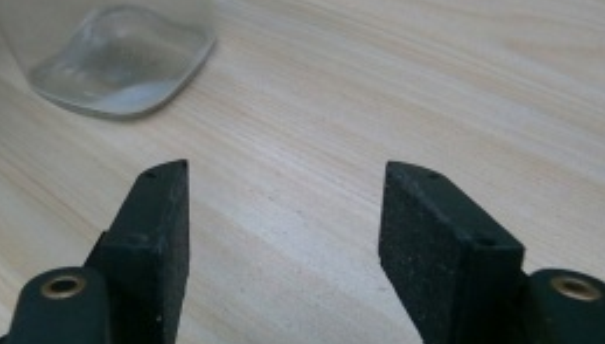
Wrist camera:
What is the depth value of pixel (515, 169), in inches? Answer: Looks like 7.1 inches.
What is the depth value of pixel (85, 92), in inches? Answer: Looks like 7.4 inches.
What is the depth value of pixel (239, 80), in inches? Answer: Looks like 8.2 inches.
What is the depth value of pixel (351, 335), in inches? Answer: Looks like 5.6 inches.
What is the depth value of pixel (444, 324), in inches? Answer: Looks like 3.1 inches.
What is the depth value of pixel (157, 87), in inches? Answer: Looks like 7.7 inches.
